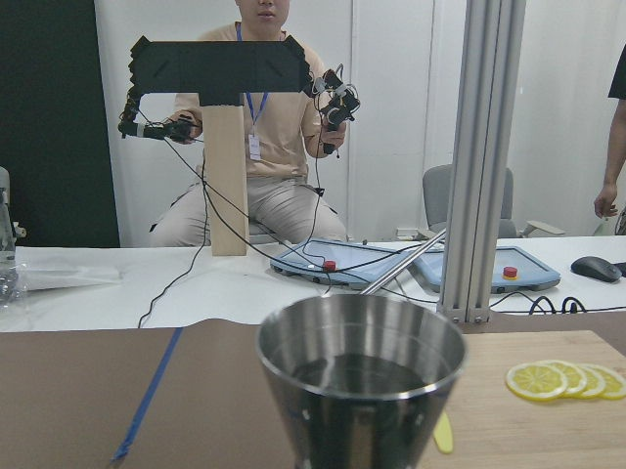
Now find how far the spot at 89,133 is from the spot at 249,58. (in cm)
149 centimetres
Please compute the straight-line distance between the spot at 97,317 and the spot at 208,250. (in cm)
43 centimetres
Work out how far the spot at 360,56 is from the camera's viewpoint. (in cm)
238 centimetres
